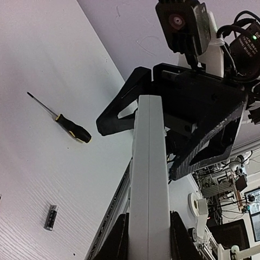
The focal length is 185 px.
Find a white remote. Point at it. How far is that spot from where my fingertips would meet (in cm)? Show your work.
Where the fingertips would meet: pixel (147, 222), depth ≈ 9.3 cm
White remote: pixel (150, 179), depth ≈ 9.3 cm
Ahead = object depth - fingertip depth = 9.3 - 9.3 = 0.0 cm
Right of the fingertips ≈ 0.2 cm
Down from the fingertips ≈ -2.6 cm
Straight-line distance = sqrt(ahead^2 + right^2 + down^2) = sqrt(0.0^2 + 0.2^2 + (-2.6)^2) = 2.6 cm
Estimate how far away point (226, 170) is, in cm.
287.0
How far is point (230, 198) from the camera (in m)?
2.868
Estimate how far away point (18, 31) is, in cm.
29.2
